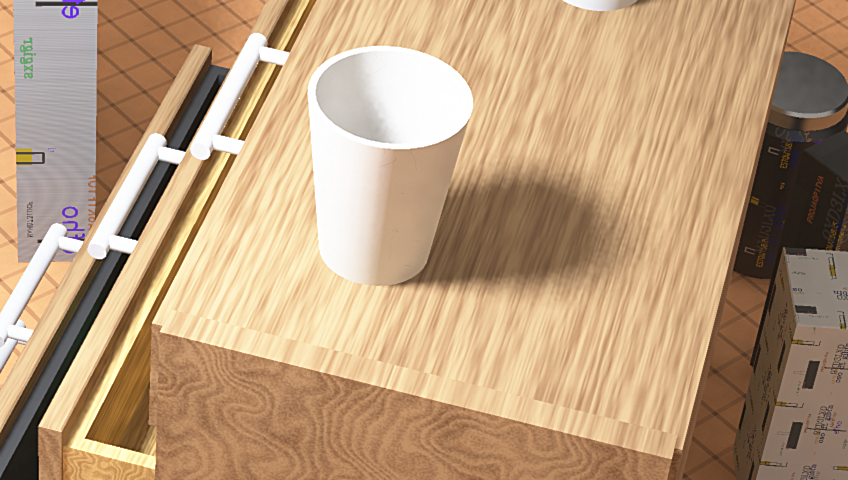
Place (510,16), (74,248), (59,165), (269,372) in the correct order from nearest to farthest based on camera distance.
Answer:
1. (269,372)
2. (510,16)
3. (74,248)
4. (59,165)

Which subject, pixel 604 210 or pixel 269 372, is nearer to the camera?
pixel 269 372

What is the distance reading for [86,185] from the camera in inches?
65.46

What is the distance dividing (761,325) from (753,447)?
0.13 m

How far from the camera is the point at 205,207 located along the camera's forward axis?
1387 millimetres

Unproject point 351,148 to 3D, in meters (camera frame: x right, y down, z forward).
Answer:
(-0.032, -0.040, 1.107)

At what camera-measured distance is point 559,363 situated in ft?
3.75

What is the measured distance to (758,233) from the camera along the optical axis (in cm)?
172.7

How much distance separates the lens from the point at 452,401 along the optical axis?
1116 mm

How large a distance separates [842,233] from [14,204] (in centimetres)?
57.5

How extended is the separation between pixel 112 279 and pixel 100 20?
48.8 centimetres

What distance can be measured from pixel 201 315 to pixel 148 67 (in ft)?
2.49

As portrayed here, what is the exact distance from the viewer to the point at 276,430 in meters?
1.15

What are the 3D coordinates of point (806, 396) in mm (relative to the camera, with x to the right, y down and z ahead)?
(229, 94, 1500)

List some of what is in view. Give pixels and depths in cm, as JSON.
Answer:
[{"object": "cup", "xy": [383, 181], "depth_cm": 111.7}]

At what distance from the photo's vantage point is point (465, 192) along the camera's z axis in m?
1.23

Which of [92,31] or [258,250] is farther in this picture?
[92,31]

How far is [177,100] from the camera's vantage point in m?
1.57
